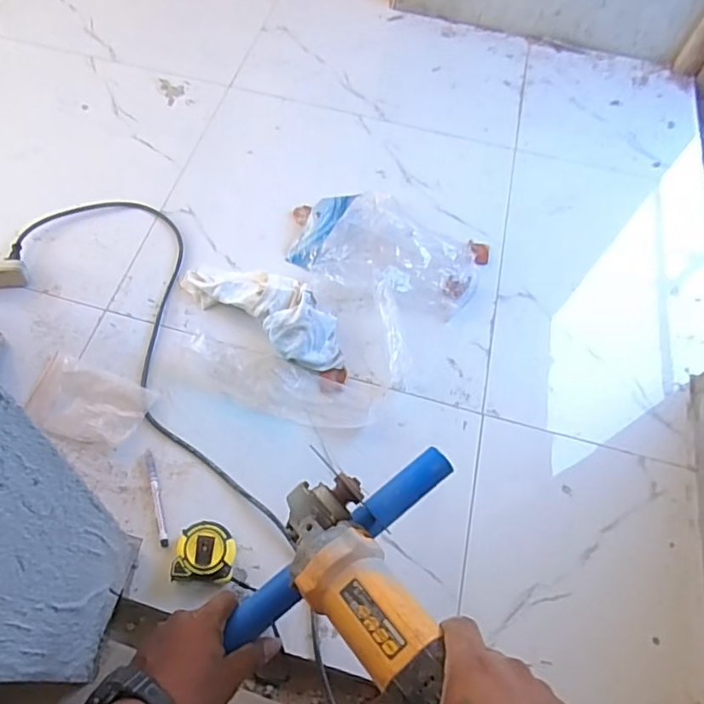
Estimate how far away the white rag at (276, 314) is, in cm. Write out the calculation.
Opposite edges: (189, 271), (343, 369)
Actual size ≈ 28.3 cm
Apparent size = √((343 − 189)² + (369 − 271)²) = 183 px
Focal length ≈ 570 px
Depth = focal length × actual size ÷ apparent size = 570 × 28.3 ÷ 183 = 88.1 cm
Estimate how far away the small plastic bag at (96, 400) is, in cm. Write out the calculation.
Opposite edges: (34, 387), (137, 427)
Actual size ≈ 15.8 cm
Apparent size = √((137 − 34)² + (427 − 387)²) = 110 px
Depth = focal length × actual size ÷ apparent size = 570 × 15.8 ÷ 110 = 81.9 cm
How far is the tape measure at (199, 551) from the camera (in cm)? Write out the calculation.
Opposite edges: (174, 551), (236, 551)
Actual size ≈ 7.6 cm
Apparent size = 236 − 174 = 62 px
Depth = focal length × actual size ÷ apparent size = 570 × 7.6 ÷ 62 = 69.9 cm
